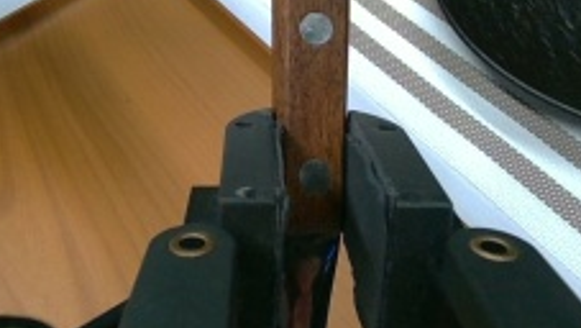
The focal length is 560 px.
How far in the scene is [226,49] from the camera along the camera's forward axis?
28.4 centimetres

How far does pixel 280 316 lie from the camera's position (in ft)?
0.258

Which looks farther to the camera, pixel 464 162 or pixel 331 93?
pixel 464 162

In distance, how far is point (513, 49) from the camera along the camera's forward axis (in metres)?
0.250

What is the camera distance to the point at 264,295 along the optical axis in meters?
0.075

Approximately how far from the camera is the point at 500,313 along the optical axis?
58mm

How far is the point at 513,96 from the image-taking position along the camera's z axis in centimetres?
25.7

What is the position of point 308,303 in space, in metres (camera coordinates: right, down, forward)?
(0.003, 0.022, 0.092)

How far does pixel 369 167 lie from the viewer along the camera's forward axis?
0.267 feet

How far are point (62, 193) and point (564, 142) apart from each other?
0.723 ft

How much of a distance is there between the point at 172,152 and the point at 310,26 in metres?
0.179

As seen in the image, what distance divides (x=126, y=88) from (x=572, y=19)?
0.720ft

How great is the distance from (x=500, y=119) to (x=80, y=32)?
8.85 inches

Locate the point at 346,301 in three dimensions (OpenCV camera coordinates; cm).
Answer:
(2.0, 5.0, 21.3)

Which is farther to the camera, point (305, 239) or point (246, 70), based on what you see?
point (246, 70)

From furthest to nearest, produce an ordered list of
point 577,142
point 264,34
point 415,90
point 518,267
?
point 264,34, point 415,90, point 577,142, point 518,267

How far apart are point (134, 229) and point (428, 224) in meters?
0.185

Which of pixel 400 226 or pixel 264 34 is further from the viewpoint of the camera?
pixel 264 34

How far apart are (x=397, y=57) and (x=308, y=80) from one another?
7.80 inches

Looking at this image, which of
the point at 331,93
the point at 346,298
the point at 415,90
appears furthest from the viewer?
the point at 415,90

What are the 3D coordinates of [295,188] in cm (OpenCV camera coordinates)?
(0.1, 0.4, 9.1)

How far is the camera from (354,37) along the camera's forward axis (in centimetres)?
28.5

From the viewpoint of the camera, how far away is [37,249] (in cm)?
23.6
